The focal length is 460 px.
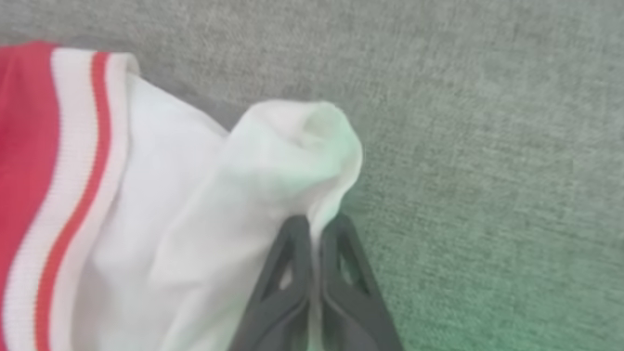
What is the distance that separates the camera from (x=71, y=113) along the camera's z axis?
0.320 ft

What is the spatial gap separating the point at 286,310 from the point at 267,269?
0.01 m

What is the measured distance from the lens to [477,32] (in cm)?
11.3

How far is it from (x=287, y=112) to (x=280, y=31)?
33mm

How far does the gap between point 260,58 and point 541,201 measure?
7.5 centimetres

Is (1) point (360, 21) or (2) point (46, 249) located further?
(1) point (360, 21)

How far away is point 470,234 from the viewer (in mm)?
106

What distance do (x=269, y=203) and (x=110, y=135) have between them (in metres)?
0.04

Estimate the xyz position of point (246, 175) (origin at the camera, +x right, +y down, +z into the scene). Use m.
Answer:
(-0.013, 0.000, 0.091)

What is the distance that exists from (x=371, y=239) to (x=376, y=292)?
0.101 feet

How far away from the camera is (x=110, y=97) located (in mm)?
98

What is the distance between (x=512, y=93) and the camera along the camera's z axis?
0.11 m

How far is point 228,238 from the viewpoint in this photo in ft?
0.31

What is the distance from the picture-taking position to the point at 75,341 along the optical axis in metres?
0.10

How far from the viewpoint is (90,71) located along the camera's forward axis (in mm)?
98

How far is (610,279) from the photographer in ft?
0.34

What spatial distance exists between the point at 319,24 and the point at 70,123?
64mm

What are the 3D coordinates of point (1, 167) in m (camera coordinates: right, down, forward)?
(-0.069, -0.002, 0.100)

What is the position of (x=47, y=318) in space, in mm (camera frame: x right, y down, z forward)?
(-54, 29, 94)

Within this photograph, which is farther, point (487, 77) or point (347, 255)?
point (487, 77)
